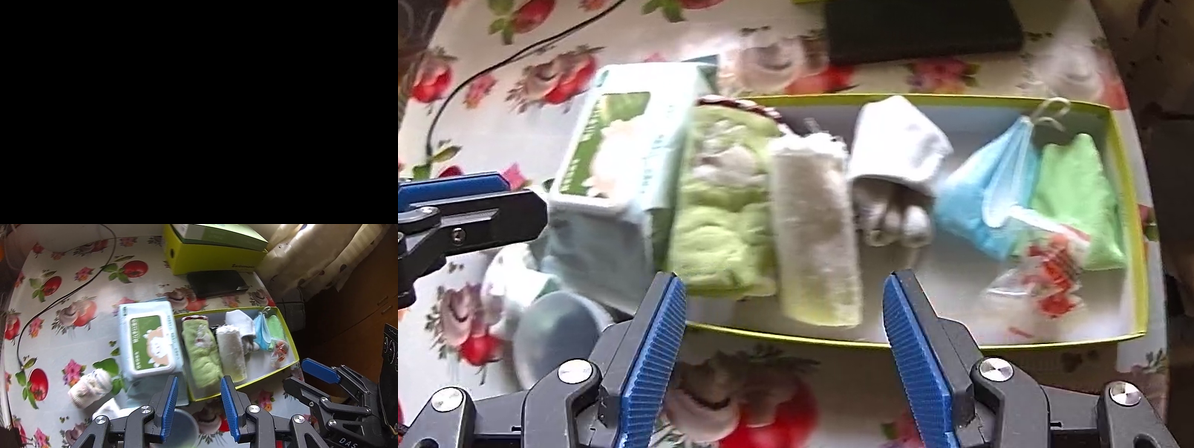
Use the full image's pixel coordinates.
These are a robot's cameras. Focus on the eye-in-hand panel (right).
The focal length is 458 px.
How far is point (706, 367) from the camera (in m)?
0.260
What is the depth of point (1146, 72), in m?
0.355
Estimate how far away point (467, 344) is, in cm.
29.9
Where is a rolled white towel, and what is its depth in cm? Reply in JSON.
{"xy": [819, 238], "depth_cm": 23.5}
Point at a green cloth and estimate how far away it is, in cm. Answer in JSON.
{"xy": [1076, 194], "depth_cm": 24.0}
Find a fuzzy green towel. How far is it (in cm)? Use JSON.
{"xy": [719, 224], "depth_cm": 24.8}
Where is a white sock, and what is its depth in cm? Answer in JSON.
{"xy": [894, 142], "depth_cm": 24.4}
